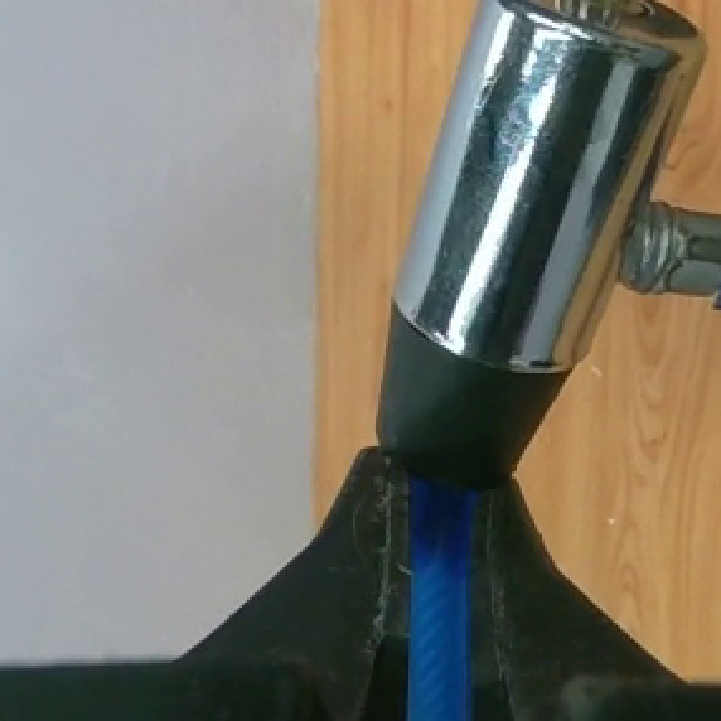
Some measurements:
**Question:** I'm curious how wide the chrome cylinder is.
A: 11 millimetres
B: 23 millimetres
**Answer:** B

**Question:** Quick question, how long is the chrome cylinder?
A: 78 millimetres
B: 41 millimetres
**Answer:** B

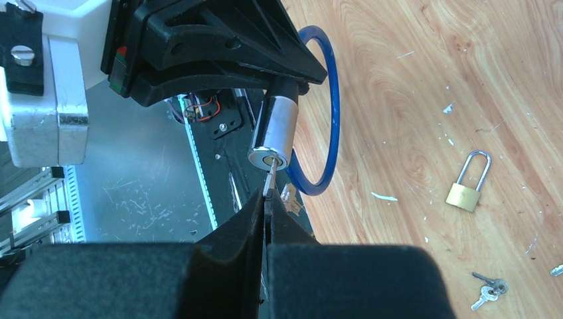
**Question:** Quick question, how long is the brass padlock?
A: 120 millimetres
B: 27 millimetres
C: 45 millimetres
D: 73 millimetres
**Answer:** D

